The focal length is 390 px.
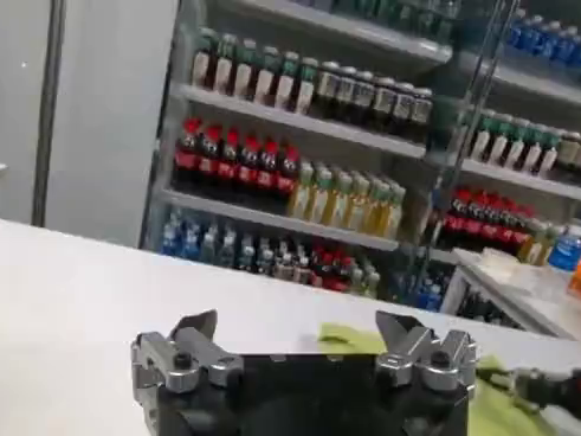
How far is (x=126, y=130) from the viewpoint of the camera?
72.88 inches

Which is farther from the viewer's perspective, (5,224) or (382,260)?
(382,260)

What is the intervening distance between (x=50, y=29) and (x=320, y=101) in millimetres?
1302

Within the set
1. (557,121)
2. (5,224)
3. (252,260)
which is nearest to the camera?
(5,224)

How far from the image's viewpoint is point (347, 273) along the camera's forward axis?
1.504 metres

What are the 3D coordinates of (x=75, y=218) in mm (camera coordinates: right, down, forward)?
(-1095, 3, 1936)

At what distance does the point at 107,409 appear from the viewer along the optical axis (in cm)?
34.5

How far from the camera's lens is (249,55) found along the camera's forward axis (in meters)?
1.331

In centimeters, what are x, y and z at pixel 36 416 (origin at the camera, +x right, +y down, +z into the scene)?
(-21.5, 16.8, 31.7)

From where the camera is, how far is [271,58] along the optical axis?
1.341 m

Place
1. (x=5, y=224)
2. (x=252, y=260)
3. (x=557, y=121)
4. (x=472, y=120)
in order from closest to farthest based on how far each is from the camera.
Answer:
(x=5, y=224) < (x=472, y=120) < (x=252, y=260) < (x=557, y=121)

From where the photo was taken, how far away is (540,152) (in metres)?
1.535

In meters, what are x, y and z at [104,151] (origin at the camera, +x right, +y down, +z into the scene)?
(-0.904, -0.325, 1.864)

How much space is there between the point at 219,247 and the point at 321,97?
25.62 inches

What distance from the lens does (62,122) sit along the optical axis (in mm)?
1819

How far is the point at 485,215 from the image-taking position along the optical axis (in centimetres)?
154.9

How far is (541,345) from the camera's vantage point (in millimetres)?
748

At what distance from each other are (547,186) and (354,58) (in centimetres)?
90.7

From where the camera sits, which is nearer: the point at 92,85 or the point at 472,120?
the point at 472,120

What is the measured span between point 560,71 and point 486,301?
919mm

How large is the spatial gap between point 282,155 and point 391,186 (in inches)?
16.95

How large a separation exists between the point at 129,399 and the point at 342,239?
1.144m

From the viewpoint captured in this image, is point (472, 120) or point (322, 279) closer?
point (472, 120)
